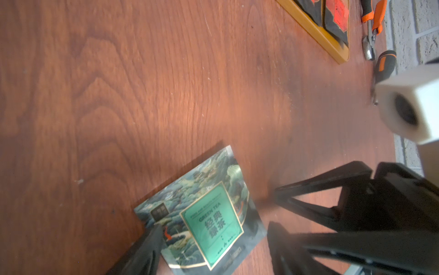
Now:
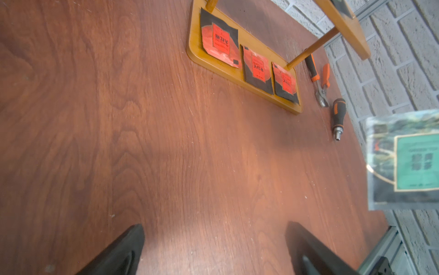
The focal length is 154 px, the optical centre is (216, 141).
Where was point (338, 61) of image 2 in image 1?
[394, 1]
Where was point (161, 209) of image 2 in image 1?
[161, 174]
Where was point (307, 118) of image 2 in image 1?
[350, 71]
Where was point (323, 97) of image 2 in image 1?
[371, 46]
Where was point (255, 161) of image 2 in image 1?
[288, 119]
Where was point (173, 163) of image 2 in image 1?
[179, 106]
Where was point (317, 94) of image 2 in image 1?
[364, 41]
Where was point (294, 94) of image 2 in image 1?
[345, 32]
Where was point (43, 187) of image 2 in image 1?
out of view
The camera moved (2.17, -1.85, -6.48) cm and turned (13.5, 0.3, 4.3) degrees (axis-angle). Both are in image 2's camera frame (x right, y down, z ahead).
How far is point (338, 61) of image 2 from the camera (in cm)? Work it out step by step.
Match in image 1: (394, 1)
Lens distortion: small, but non-square pixels can throw off triangulation
Estimated depth: about 67.4 cm
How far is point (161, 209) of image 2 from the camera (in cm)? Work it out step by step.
Match in image 1: (161, 174)
Lens distortion: small, but non-square pixels can throw off triangulation
Estimated depth: about 16.4 cm
